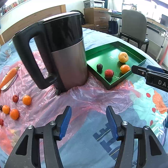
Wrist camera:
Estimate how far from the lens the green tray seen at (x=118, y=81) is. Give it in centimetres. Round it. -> 25 centimetres.
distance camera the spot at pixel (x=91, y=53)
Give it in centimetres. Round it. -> 39 centimetres.
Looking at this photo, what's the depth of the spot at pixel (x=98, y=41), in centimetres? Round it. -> 49 centimetres.
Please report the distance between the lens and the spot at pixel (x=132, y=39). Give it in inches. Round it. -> 34 inches.
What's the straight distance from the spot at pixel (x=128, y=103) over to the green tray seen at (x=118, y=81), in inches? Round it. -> 3 inches.
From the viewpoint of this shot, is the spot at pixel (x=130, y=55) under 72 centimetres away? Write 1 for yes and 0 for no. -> 1
